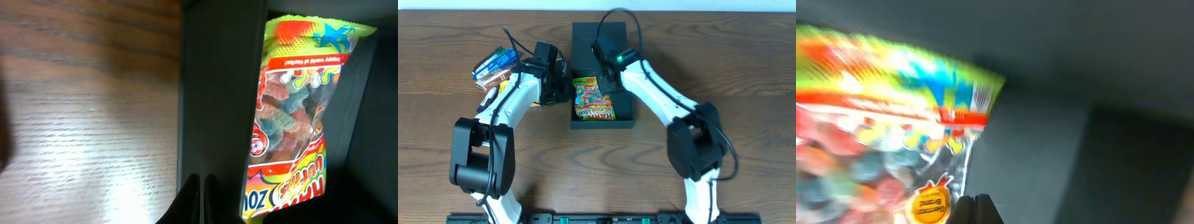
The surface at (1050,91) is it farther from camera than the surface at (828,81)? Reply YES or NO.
YES
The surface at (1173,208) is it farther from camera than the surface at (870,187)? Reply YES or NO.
YES
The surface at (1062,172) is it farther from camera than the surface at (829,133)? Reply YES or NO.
YES
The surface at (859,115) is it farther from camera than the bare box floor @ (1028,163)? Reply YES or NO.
NO
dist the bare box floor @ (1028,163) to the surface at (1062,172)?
2.2 centimeters
